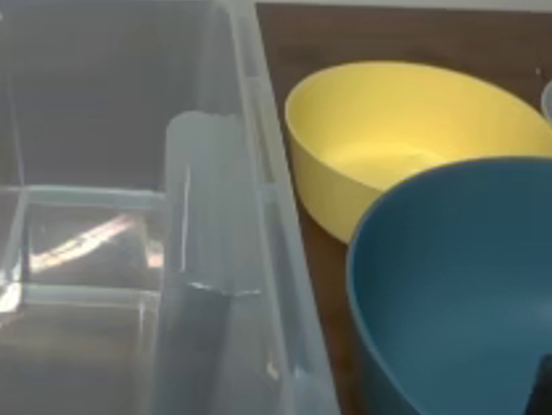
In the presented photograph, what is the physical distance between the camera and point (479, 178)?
0.343 meters

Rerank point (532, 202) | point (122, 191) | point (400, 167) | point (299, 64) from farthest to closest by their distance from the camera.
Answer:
1. point (299, 64)
2. point (400, 167)
3. point (122, 191)
4. point (532, 202)

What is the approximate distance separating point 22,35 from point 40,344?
0.128 metres

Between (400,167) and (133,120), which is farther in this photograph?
(400,167)

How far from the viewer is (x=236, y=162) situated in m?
0.225

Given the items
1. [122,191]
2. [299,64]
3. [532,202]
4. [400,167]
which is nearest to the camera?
[532,202]

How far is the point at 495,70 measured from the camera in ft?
1.803

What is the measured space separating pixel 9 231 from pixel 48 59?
0.261ft

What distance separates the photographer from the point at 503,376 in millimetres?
344

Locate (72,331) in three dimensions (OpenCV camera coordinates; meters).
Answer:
(-0.079, 0.048, 0.332)

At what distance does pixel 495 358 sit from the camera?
1.157 ft

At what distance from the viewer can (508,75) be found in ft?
1.787

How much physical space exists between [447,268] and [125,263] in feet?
0.422

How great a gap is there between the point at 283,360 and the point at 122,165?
250mm

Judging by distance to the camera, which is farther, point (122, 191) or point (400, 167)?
point (400, 167)

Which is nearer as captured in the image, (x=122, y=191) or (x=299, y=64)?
(x=122, y=191)

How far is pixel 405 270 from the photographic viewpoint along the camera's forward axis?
0.338m

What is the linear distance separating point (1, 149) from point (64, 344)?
0.106 meters

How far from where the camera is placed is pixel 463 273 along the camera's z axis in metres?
0.357

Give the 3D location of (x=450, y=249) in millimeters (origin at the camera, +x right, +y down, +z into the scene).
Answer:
(64, 15, 350)

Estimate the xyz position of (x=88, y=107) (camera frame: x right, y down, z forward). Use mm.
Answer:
(-83, -44, 371)

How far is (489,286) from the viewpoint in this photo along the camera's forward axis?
364mm

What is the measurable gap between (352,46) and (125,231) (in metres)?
0.241
